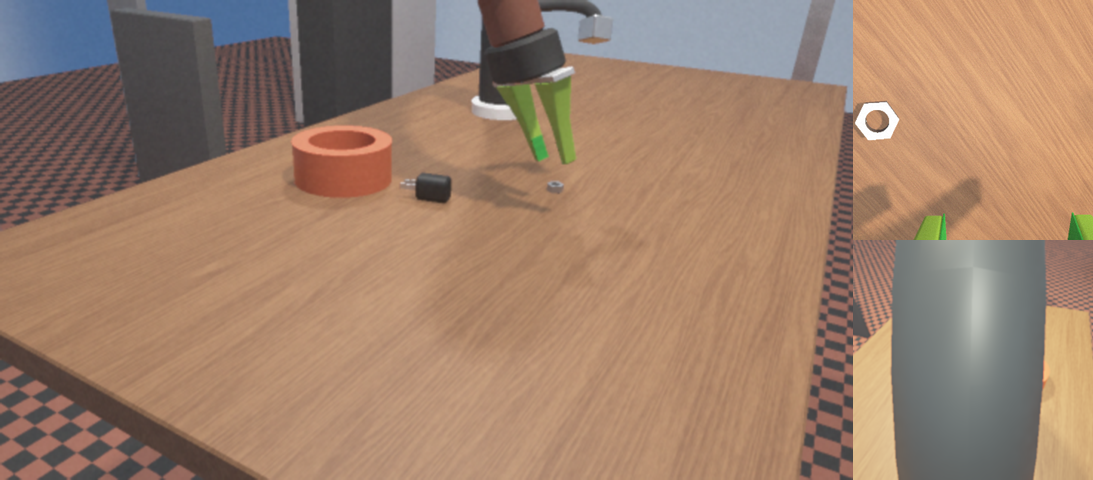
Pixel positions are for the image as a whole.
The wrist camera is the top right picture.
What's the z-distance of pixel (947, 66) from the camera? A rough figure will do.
The camera is 0.16 m from pixel (947, 66).
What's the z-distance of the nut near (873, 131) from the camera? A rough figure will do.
The camera is 0.15 m from the nut near (873, 131).
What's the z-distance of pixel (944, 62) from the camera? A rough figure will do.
The camera is 0.16 m from pixel (944, 62).
